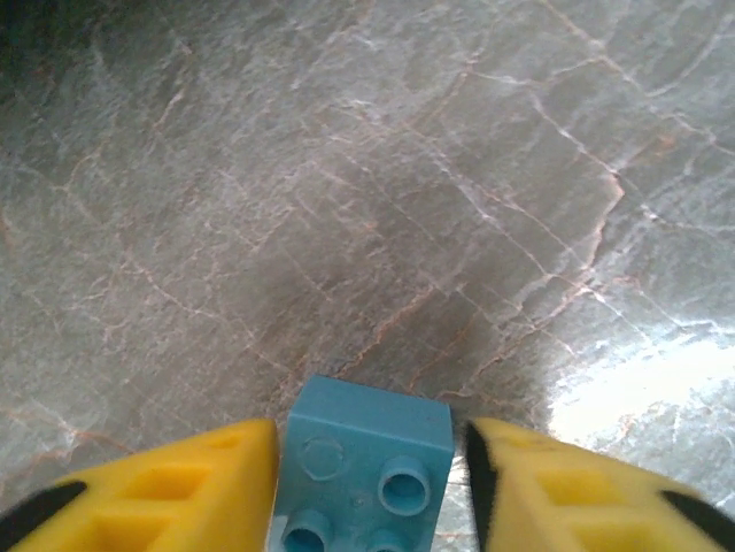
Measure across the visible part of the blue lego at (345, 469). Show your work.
Actual span: about 3.1 cm
Opposite edges: (281, 462), (447, 482)
Apparent span = sqrt((447 - 281)^2 + (482 - 462)^2) = 167 px
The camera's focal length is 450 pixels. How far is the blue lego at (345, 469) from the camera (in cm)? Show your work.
Distance from the camera = focal length * actual span / apparent span = 450 * 3.1 / 167 = 8.4 cm
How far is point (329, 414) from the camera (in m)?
0.085
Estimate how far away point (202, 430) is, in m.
0.110
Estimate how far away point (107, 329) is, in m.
0.108
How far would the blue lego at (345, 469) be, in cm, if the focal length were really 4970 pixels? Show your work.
Distance from the camera = focal length * actual span / apparent span = 4970 * 3.1 / 167 = 92.3 cm
